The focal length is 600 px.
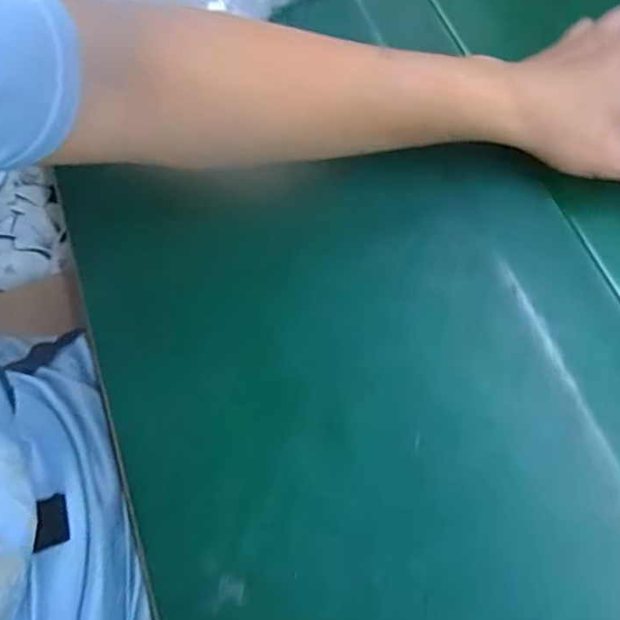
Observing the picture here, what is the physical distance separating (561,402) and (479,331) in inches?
2.38

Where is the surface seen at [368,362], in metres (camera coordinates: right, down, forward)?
(0.038, 0.028, 0.358)

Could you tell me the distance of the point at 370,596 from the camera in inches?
12.76

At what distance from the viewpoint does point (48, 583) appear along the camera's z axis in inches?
14.10

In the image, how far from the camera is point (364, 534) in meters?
0.334

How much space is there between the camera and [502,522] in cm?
32.0

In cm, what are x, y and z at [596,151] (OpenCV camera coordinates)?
(17.0, -9.3, 32.2)

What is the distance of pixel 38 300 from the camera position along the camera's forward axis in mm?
756

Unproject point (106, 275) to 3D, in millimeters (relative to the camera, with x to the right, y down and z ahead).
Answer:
(-117, -25, 392)

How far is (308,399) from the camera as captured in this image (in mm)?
361

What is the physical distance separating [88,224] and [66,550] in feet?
0.594

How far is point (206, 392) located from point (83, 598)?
0.405 ft

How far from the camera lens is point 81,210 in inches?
15.73

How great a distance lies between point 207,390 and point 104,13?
0.687ft

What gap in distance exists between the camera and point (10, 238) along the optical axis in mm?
901

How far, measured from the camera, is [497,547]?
1.040 ft

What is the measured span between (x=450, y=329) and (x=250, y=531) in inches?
6.00
